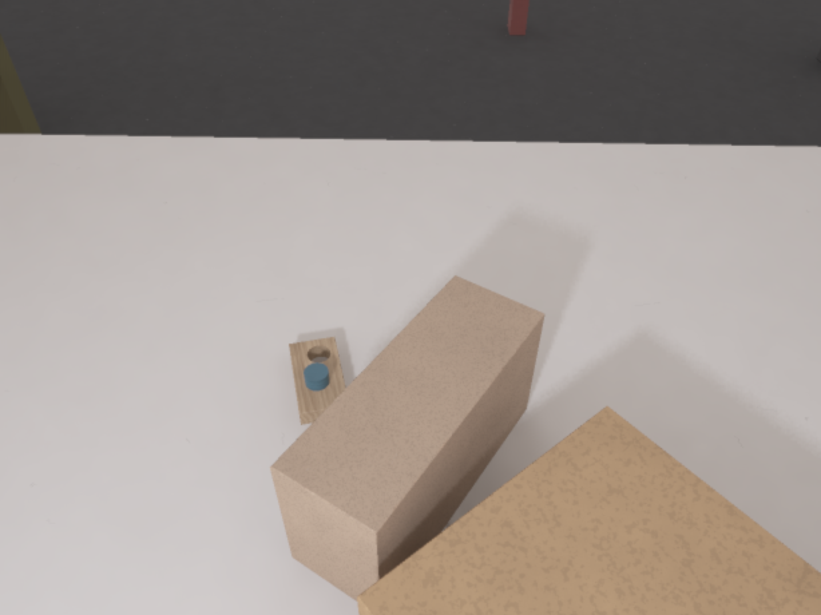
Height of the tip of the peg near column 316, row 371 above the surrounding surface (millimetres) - 13 millimetres
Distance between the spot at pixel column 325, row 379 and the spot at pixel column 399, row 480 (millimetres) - 189 millimetres
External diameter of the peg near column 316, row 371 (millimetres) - 21 millimetres
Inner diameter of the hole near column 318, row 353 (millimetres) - 21 millimetres
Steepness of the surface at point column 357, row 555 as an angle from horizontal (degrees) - 90 degrees
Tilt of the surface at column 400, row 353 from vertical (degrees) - 90 degrees
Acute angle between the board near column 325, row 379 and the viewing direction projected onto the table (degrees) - 13 degrees
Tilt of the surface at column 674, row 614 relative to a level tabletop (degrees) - 0 degrees
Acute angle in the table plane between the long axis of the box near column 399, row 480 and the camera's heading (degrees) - 34 degrees
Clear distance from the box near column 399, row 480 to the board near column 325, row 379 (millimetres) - 43 millimetres
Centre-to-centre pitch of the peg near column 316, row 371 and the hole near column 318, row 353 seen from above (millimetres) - 32 millimetres
